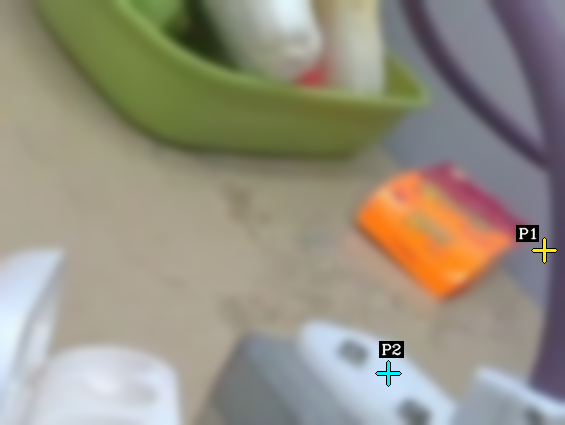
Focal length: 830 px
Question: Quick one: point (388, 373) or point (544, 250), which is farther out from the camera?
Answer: point (544, 250)

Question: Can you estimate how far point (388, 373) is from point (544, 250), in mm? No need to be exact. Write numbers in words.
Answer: seven hundred millimetres

